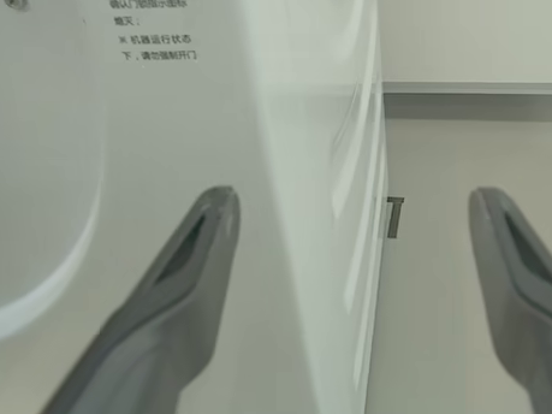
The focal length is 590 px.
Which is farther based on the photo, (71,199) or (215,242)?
(71,199)

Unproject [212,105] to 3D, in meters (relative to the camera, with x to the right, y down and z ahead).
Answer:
(-0.023, -0.038, 0.218)

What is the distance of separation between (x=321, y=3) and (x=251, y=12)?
0.396 feet

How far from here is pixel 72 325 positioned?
0.32m

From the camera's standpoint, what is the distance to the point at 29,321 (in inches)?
12.96

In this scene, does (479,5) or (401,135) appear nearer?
(479,5)

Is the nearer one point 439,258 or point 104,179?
point 104,179

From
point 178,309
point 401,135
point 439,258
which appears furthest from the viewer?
point 401,135

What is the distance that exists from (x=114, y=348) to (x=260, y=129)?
15.5 centimetres

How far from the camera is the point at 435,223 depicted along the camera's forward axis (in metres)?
0.72

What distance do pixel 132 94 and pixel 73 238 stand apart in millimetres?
109

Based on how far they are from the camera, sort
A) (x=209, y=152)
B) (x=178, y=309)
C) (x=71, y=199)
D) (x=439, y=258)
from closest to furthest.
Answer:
(x=178, y=309)
(x=209, y=152)
(x=71, y=199)
(x=439, y=258)

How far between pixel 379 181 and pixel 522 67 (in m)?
0.33

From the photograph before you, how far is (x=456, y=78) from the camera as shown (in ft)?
2.72

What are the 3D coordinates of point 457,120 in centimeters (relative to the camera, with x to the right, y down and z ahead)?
(27.7, -13.1, 87.9)

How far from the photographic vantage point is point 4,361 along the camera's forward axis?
35.9cm

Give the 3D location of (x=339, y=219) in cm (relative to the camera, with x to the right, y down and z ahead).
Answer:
(4.1, 0.8, 37.7)

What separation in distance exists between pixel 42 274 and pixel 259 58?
18.8 centimetres

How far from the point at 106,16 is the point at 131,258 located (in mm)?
118

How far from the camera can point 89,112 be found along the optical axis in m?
0.25

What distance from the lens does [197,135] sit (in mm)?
229

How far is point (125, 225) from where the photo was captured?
0.27 metres

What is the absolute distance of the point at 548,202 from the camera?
0.71 m
